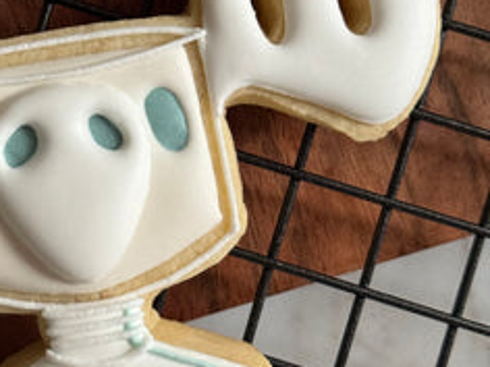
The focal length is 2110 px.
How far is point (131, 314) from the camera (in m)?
0.302
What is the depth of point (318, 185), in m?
0.327
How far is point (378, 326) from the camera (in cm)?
35.4
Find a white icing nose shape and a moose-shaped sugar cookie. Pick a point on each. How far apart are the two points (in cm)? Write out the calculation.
White icing nose shape: at (69, 175), depth ≈ 29.5 cm
Moose-shaped sugar cookie: at (61, 158), depth ≈ 29.5 cm
Difference in the image plane ≈ 0.3 cm
Depth difference = 29.5 - 29.5 = 0.0 cm
Total distance = √(difference in the image plane² + depth difference²) = √(0.3² + 0.0²) = 0.3 cm
